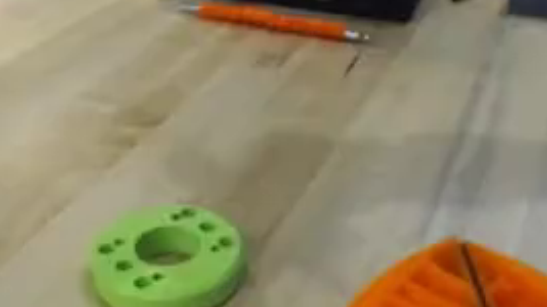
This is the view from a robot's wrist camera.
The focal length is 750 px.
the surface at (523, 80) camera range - 68.2 cm.
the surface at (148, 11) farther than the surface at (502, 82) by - 13.4 cm.
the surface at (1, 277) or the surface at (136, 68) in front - The surface at (1, 277).
